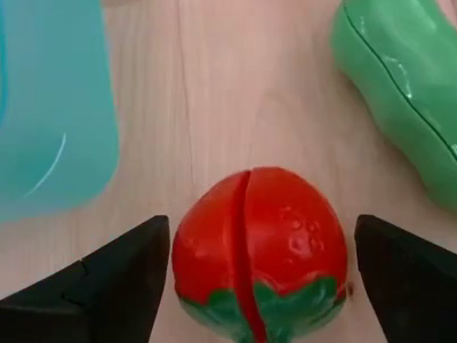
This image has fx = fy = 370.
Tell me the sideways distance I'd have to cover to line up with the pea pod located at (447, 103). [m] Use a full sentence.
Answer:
Measured left/right from the fingertips, the pea pod located at (447, 103) sits 0.043 m to the right.
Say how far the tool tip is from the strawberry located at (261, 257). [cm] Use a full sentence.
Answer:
Right now, the strawberry located at (261, 257) is 2.6 cm from the gripper tips.
